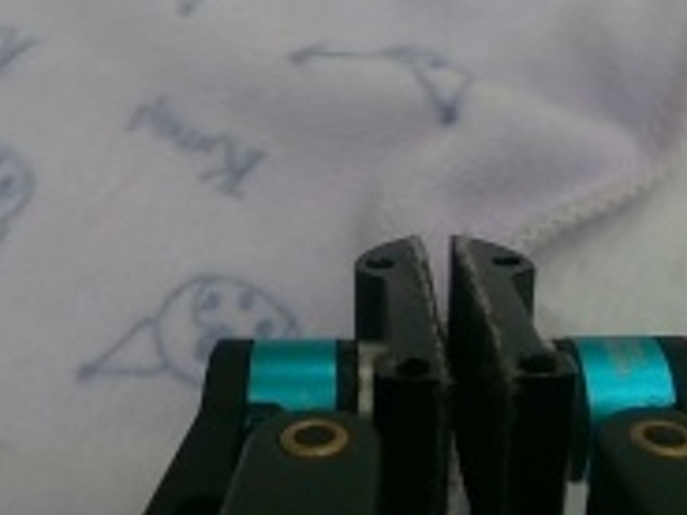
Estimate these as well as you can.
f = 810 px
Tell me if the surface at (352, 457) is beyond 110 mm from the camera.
No
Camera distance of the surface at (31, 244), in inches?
Around 5.2 in
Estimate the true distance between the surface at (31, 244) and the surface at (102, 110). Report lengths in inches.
Around 1.1 in
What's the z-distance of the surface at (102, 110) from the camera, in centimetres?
Around 14.6 cm
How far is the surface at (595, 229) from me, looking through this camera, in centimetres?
Around 12.2 cm
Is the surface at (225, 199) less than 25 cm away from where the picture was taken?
Yes
